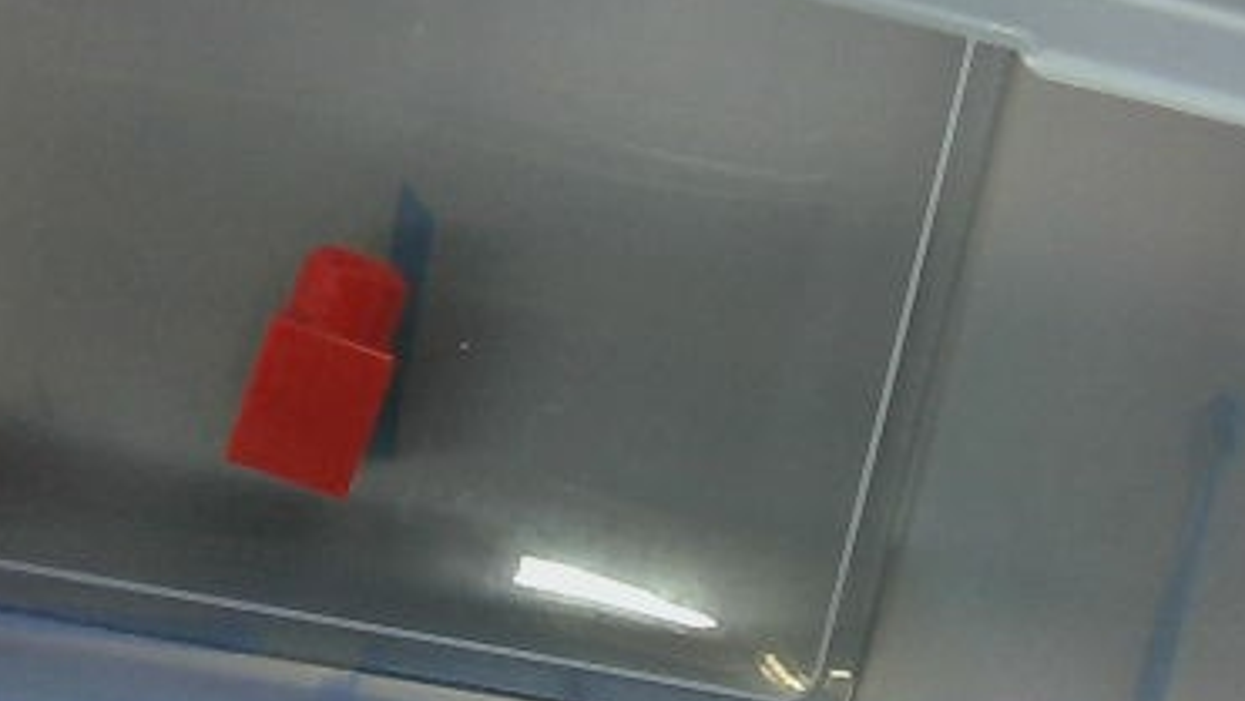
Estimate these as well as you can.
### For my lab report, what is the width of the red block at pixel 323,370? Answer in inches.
1.2

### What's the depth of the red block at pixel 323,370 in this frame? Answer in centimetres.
36.5

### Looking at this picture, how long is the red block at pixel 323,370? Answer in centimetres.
5.7

